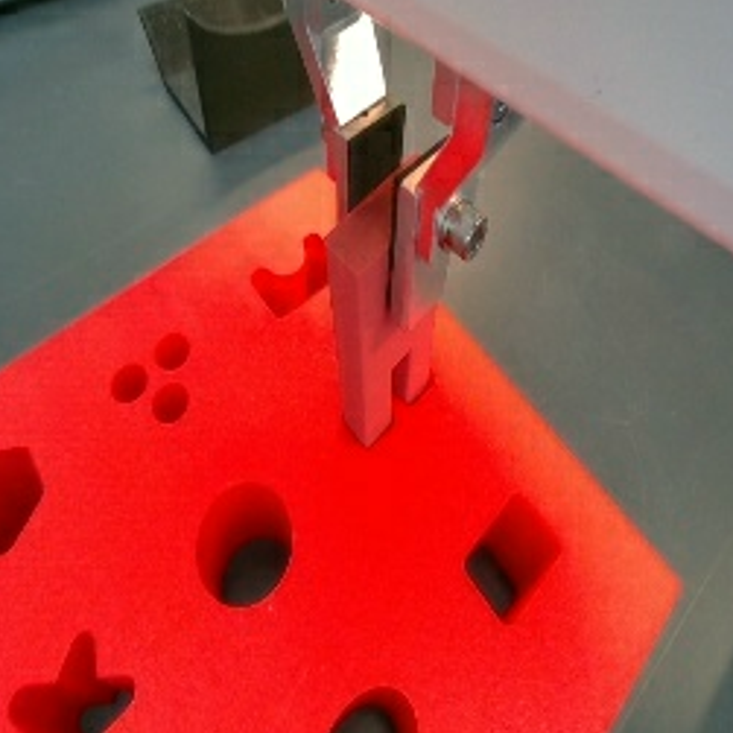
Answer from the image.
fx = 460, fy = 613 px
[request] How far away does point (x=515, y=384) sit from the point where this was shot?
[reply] 27 centimeters
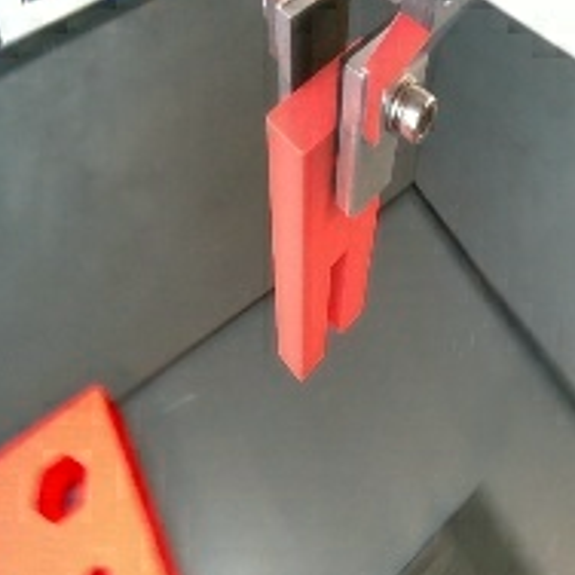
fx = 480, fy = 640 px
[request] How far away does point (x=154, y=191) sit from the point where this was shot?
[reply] 39 centimeters
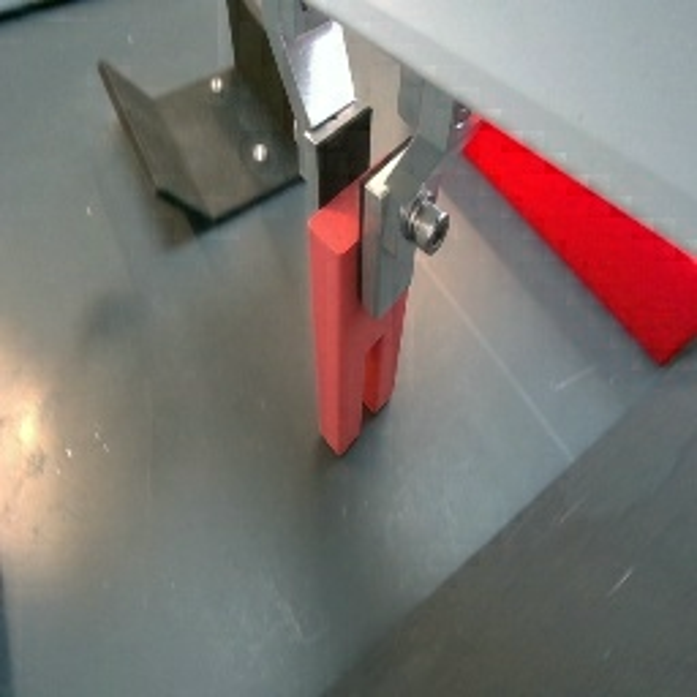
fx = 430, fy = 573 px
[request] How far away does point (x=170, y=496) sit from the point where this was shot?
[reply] 20 centimeters
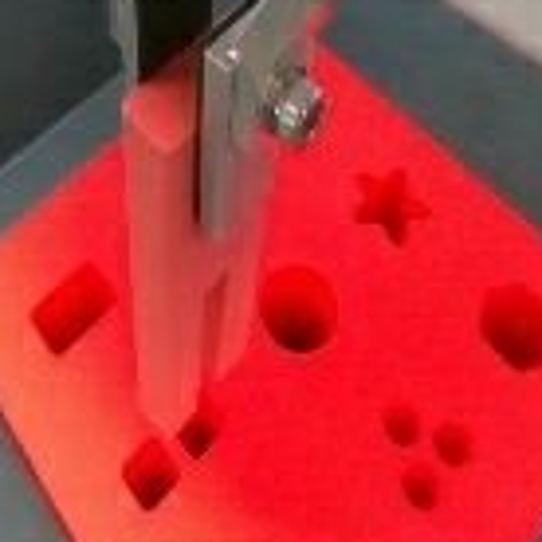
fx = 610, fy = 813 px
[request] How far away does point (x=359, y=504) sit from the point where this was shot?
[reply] 24 centimeters
